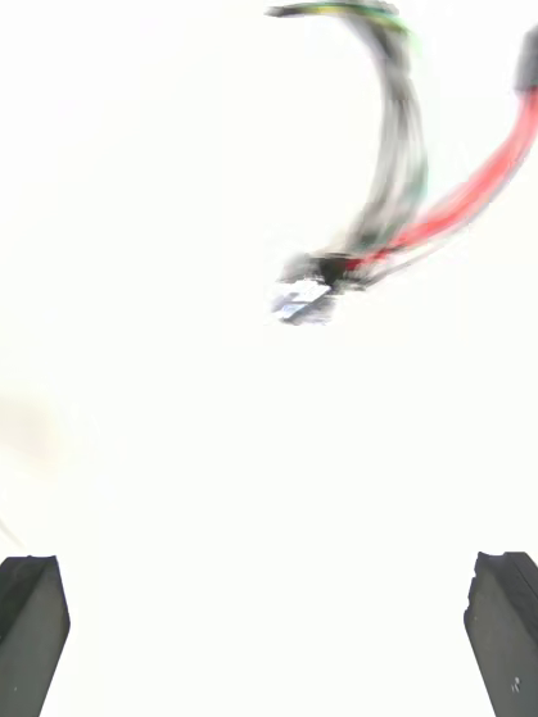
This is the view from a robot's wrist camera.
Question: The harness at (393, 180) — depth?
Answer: About 24.6 cm from the camera.

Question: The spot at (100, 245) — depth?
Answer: About 28.6 cm from the camera.

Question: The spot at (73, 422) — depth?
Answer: About 32.6 cm from the camera.

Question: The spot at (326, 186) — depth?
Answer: About 25.3 cm from the camera.

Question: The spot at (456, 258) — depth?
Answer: About 25.1 cm from the camera.

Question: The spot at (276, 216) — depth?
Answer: About 26.2 cm from the camera.

